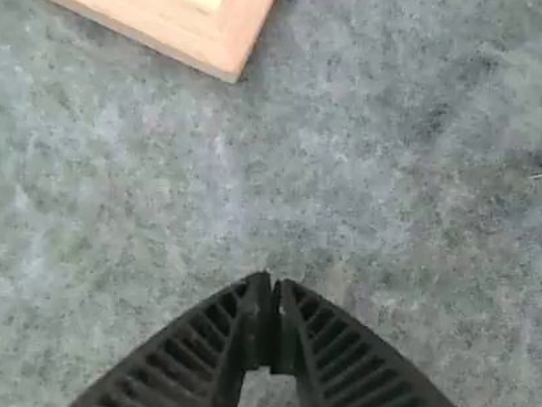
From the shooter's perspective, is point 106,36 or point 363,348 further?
point 106,36

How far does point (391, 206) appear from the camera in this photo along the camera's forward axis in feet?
0.453

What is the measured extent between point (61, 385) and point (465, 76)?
11.4 centimetres

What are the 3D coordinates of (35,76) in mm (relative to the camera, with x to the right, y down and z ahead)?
(-49, -27, 130)

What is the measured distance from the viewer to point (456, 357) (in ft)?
0.453

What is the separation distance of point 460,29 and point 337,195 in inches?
2.02

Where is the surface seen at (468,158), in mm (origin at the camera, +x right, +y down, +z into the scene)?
(48, -11, 141)

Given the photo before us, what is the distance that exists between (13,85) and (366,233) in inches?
3.23

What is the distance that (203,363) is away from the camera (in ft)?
0.325

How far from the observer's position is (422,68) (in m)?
0.141

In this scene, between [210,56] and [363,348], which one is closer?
[363,348]

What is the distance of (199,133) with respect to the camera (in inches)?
5.26

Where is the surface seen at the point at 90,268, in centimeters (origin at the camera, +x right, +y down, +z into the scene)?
(-3.8, 1.4, 13.0)

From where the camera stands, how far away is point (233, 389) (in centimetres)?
10.6

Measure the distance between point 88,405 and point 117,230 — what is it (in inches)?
1.92

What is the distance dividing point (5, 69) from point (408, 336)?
0.344ft

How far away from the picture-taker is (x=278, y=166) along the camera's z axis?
5.33 inches

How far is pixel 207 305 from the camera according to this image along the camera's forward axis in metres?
0.112

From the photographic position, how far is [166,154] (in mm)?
133

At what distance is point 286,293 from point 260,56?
0.054 meters

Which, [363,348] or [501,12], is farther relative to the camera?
[501,12]
